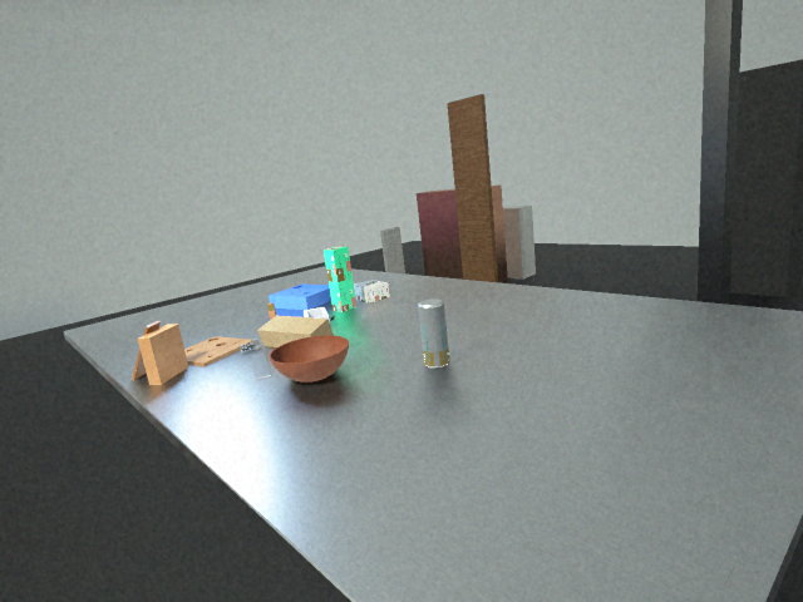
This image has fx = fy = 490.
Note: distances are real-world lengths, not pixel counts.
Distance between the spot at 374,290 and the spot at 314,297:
8 inches
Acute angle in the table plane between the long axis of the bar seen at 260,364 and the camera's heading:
18°
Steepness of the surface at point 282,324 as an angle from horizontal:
14°
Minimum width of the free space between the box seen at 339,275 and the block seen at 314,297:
4 inches
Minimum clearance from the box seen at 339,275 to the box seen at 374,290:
2 inches
